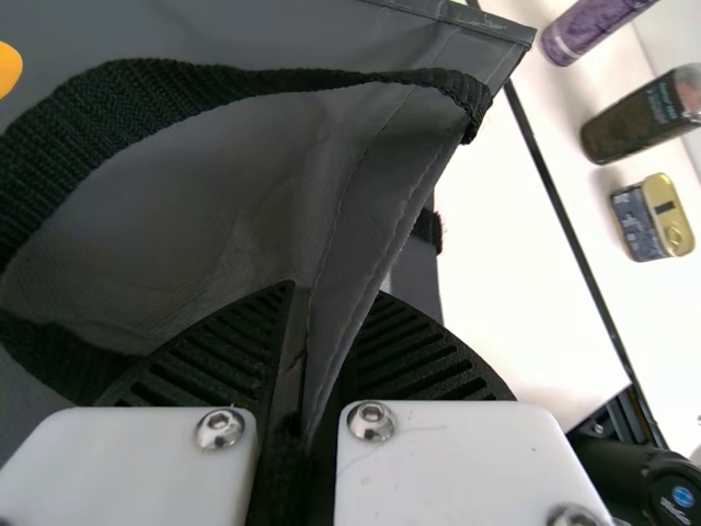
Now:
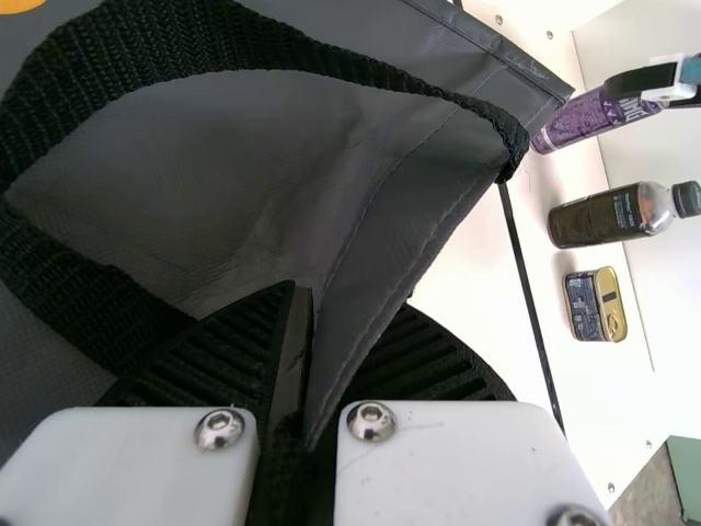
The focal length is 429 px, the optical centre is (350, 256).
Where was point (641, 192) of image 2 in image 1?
[679, 77]
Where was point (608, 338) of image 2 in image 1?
[669, 253]
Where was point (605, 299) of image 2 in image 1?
[659, 211]
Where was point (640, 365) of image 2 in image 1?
out of view
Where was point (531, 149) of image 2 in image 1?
[550, 63]
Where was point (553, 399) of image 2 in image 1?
[611, 328]
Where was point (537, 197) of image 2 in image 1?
[564, 114]
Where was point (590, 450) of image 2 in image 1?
[668, 380]
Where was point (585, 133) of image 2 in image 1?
[606, 28]
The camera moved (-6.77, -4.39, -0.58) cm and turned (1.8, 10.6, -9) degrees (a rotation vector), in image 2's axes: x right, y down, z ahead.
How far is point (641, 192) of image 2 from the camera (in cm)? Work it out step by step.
Same point in image 1: (679, 77)
Lens distortion: small
Without the rotation = (679, 77) rotated by (-1.8, -10.6, 9) degrees = (584, 153)
Shift in x = 584 - 641 = -57 px
Pixels from centre = 584 - 350 = 234 px
Depth = (focal length * move right - pixels from centre * move ahead) / shift = (429 * (-6.77) - 234 * (-0.58)) / (-57) = (-2904.33 - (-135.72)) / (-57) = -2768.61 / (-57) = 48.6 cm
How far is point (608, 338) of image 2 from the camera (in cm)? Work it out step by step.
Same point in image 1: (669, 253)
Lens distortion: small
Without the rotation = (669, 253) rotated by (-1.8, -10.6, 9) degrees = (556, 305)
Shift in x = 556 - 608 = -52 px
Pixels from centre = 556 - 350 = 206 px
Depth = (focal length * move right - pixels from centre * move ahead) / shift = (429 * (-6.77) - 206 * (-0.58)) / (-52) = (-2904.33 - (-119.48)) / (-52) = -2784.85 / (-52) = 53.6 cm
